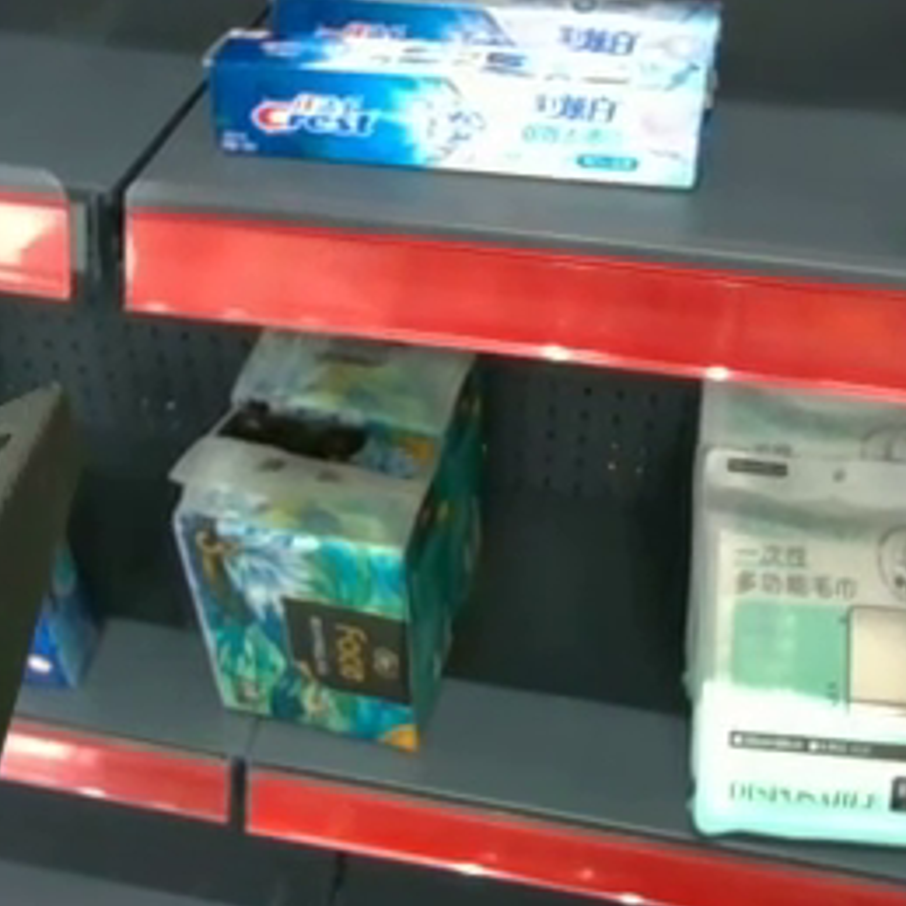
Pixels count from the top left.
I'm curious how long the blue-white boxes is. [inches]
That's around 7.7 in.
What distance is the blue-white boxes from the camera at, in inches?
I'd estimate 17.5 in.
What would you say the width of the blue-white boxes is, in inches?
Maybe 1.9 in.
